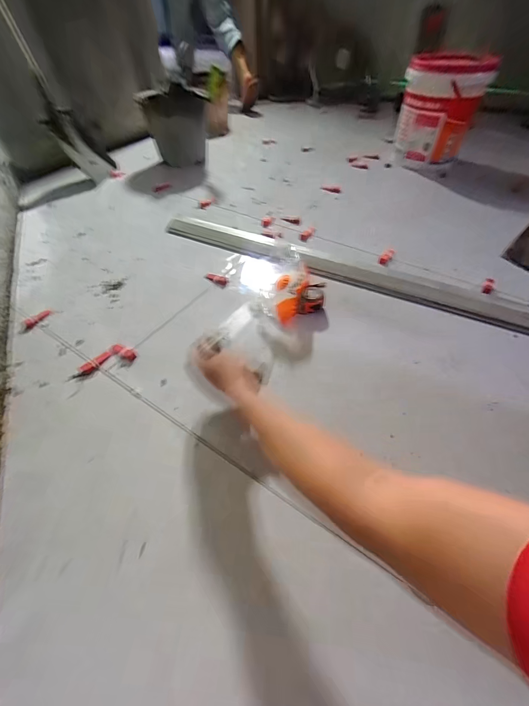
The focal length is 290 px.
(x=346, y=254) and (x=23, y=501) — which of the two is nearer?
(x=23, y=501)

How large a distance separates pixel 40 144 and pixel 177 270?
2.960 ft

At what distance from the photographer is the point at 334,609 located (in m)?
0.37

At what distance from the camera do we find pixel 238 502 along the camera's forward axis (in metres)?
0.45

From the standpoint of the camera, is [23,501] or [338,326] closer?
[23,501]

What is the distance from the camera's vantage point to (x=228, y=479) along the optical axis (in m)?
0.47

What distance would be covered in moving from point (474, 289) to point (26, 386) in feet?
3.55

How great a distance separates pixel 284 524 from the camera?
1.432 ft

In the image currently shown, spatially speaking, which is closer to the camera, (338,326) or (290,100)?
(338,326)

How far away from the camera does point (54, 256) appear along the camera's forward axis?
0.95 m

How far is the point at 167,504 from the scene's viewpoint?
447 mm

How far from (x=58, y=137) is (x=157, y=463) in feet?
4.50

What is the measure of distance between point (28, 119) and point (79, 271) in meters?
0.75

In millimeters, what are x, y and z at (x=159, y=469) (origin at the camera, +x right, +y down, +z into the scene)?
(-172, 192, 484)

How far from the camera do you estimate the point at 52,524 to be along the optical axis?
0.44 meters

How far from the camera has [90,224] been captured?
99.0 centimetres

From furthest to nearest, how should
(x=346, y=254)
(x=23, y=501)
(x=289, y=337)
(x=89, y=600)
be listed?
(x=346, y=254) > (x=289, y=337) > (x=23, y=501) > (x=89, y=600)

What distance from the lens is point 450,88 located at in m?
1.19

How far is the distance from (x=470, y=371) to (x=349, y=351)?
0.24m

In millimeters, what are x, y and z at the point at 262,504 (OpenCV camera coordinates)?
(-3, 233, 453)

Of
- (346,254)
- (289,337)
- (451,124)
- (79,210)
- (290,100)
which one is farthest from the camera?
(290,100)

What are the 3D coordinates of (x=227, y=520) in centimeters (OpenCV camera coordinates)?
(-5.4, 24.7, 43.4)

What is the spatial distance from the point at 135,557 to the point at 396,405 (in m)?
0.50
